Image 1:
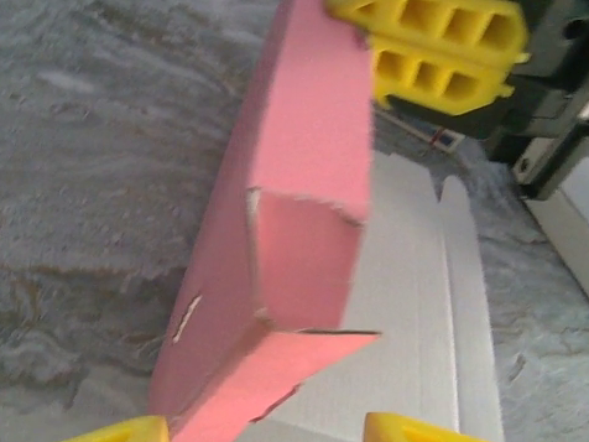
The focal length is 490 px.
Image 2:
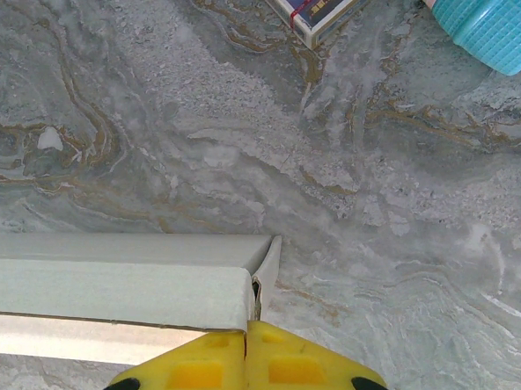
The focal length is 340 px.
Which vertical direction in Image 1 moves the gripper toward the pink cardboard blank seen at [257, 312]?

up

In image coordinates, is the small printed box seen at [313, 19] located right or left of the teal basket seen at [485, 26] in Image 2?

left

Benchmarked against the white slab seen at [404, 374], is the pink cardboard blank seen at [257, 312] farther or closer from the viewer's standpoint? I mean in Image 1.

closer

